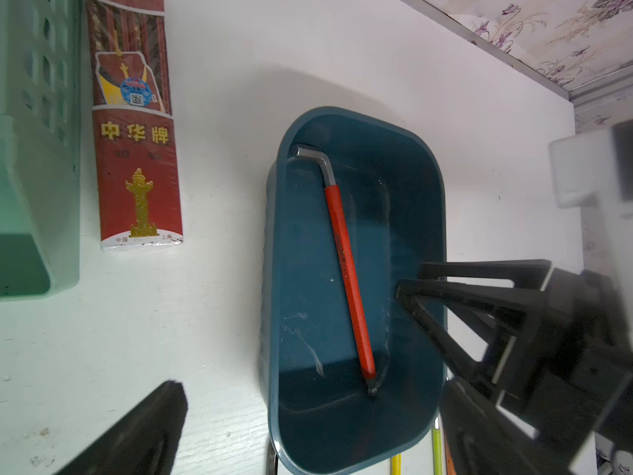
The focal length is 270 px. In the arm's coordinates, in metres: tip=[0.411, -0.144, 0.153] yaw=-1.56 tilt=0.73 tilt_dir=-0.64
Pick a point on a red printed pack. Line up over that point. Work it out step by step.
Red printed pack: pixel (140, 217)
Where the gripper would land: (230, 319)
Offset right in the image ≈ -0.064 m
Offset up in the image ≈ 0.073 m
Image right, in the arm's axes = (cos(yaw), sin(yaw)) = (cos(-1.56), sin(-1.56)) = (0.011, -1.000)
Image up, in the arm's axes = (-sin(yaw), cos(yaw)) = (1.000, 0.011)
Move = offset right × image right + offset up × image up = -0.064 × (0.011, -1.000) + 0.073 × (1.000, 0.011) = (0.072, 0.065) m
Goal = tip + move = (0.411, -0.144) + (0.072, 0.065) = (0.483, -0.079) m
Length of the move = √(0.072² + 0.065²) = 0.097 m
Lined up already (within 0.02 m)? 0.097 ≥ 0.02, so no
